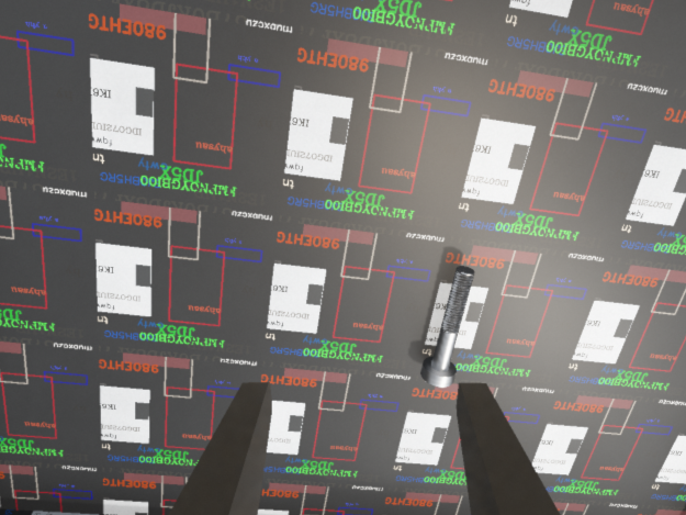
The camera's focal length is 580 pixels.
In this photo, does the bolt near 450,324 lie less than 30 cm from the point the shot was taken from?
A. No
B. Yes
B.
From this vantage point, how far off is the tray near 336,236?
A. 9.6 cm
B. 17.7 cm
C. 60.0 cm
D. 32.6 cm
B.
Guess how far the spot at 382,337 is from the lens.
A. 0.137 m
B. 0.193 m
B.
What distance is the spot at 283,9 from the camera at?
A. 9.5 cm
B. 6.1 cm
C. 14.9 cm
C.
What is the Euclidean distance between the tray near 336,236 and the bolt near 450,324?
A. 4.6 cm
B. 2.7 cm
A.
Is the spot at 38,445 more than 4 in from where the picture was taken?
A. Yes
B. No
A.
